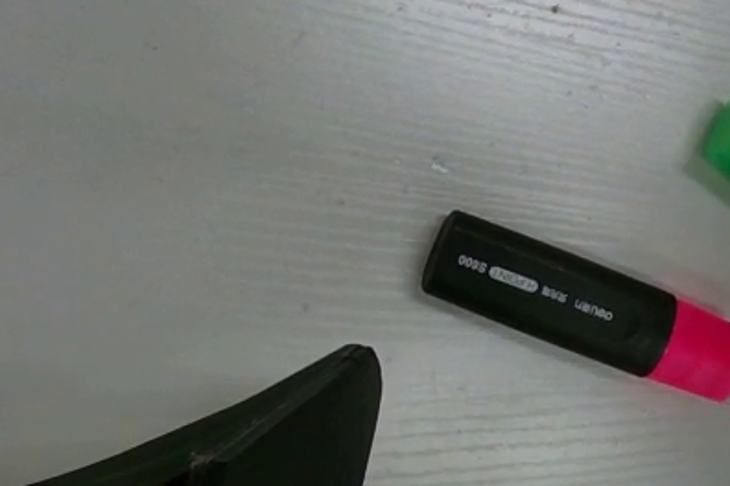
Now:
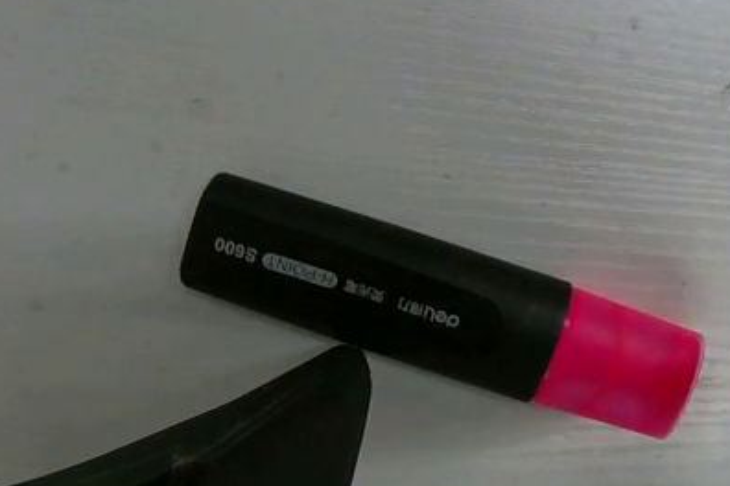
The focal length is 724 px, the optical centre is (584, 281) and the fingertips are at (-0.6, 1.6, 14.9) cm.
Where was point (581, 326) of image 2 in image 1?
[683, 323]
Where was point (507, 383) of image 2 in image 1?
[635, 363]
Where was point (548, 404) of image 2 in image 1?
[658, 379]
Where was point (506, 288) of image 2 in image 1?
[637, 296]
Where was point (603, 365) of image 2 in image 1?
[695, 349]
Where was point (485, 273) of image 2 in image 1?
[626, 286]
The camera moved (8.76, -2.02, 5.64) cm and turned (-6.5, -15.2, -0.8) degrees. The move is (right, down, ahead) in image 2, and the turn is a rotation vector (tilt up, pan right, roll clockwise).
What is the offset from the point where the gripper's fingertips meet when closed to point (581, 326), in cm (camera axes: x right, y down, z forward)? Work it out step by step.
In image 1: (683, 323)
Lens distortion: small
With the camera's turn undone = (683, 323) rotated by (6.5, 15.2, 0.8) degrees = (891, 243)
Disparity in x = 891 - 581 = 310 px
Pixels from centre = 891 - 584 = 307 px
Depth = (focal length * move right - pixels from centre * move ahead) / disparity = (724 * 8.76 - 307 * 5.64) / 310 = (6342.24 - 1731.48) / 310 = 4610.76 / 310 = 14.9 cm
Right of the camera = (x - centre x) * depth / focal length = (581 - 584) * 14.9 / 724 = -0.1 cm
Down from the camera = (y - centre y) * depth / focal length = (326 - 281) * 14.9 / 724 = 0.9 cm
Offset = (right, down, depth) - fingertips = (-0.1, 0.9, 14.9) - (-0.6, 1.6, 14.9) = (0.5, -0.7, 0.0) cm
Would closing now pinch that exact spot? yes
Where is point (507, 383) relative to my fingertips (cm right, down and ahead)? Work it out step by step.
In image 1: (635, 363)
Lens distortion: small
With the camera's turn undone = (635, 363) rotated by (6.5, 15.2, 0.8) degrees = (835, 284)
Disparity in x = 835 - 507 = 328 px
Pixels from centre = 835 - 584 = 251 px
Depth = (focal length * move right - pixels from centre * move ahead) / disparity = (724 * 8.76 - 251 * 5.64) / 328 = (6342.24 - 1415.64) / 328 = 4926.6 / 328 = 15.0 cm
Right of the camera = (x - centre x) * depth / focal length = (507 - 584) * 15.0 / 724 = -1.6 cm
Down from the camera = (y - centre y) * depth / focal length = (383 - 281) * 15.0 / 724 = 2.1 cm
Offset = (right, down, depth) - fingertips = (-1.6, 2.1, 15.0) - (-0.6, 1.6, 14.9) = (-1.0, 0.5, 0.1) cm
Would closing now pinch that exact spot? yes
